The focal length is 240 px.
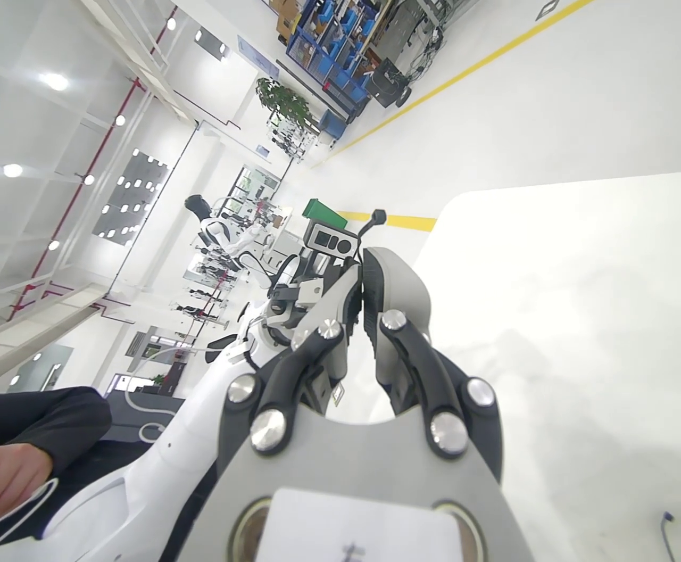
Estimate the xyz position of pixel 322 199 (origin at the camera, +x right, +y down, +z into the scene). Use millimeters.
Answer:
(-642, -1070, 3995)

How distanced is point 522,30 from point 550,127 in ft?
3.818

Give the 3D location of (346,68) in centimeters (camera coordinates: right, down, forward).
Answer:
(-26.1, -344.2, 419.1)

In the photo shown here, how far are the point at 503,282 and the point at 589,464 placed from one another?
0.207m

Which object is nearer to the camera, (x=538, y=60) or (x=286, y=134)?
(x=538, y=60)

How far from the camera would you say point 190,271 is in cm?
613.7

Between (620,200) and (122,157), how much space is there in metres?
8.228

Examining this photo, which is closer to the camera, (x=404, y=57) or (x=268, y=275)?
(x=268, y=275)

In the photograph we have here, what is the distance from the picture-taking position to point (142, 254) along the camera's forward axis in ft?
19.226

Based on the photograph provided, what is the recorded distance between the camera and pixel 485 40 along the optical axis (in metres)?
2.101

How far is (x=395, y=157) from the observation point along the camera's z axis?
2.562 metres

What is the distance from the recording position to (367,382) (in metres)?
0.477

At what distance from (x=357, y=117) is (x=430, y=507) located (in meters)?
5.499

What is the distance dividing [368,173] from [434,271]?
2721 millimetres

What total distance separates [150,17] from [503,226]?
7709 mm

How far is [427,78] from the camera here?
2786 millimetres

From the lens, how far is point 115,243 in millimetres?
5690

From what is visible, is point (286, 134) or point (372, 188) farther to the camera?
point (286, 134)

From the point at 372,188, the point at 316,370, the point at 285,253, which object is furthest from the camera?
the point at 285,253

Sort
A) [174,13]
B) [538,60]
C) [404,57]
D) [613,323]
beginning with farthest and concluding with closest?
[174,13]
[404,57]
[538,60]
[613,323]

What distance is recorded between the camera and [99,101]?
15.461 feet

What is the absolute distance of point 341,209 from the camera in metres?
3.132

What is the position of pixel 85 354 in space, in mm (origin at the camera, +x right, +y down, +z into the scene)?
(-5991, 1997, 5146)
